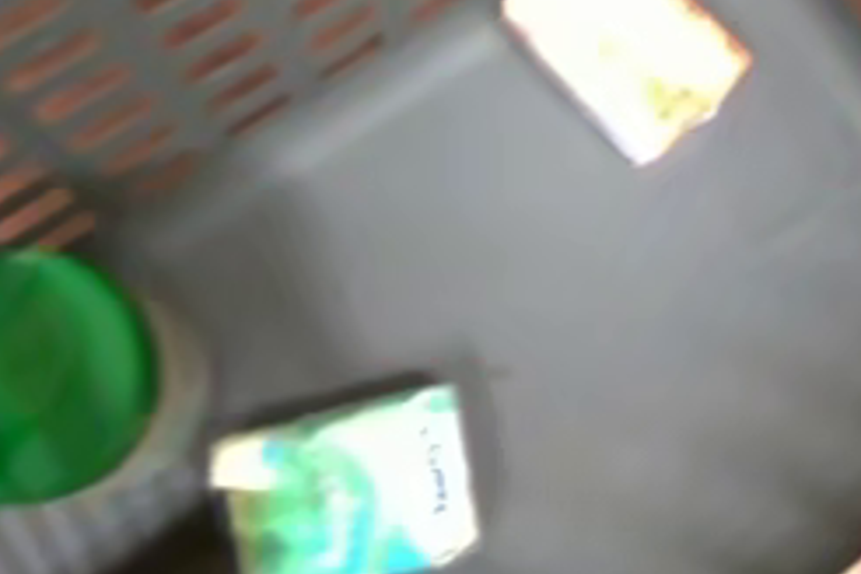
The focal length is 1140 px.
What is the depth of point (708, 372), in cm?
39.9
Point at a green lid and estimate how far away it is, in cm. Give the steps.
Position in the image: (19, 355)
Endpoints: (17, 253), (17, 502)
Apparent span = 502 - 253 = 249 px
True span: about 6.4 cm
Depth = focal length * true span / apparent span = 1140 * 6.4 / 249 = 29.3 cm
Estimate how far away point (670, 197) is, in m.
0.413
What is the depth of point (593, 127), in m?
0.416
